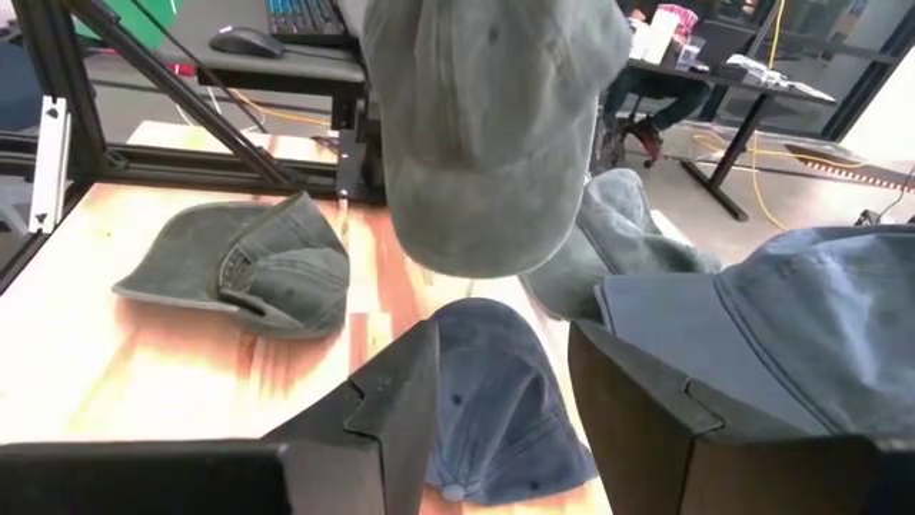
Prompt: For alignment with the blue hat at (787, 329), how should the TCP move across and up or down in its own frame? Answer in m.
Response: To center the blue hat at (787, 329) on the tool axis, the gripper moves 0.168 m to the right and 0.072 m down.

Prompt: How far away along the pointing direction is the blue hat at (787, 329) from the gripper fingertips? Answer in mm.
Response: That'd be 130 mm.

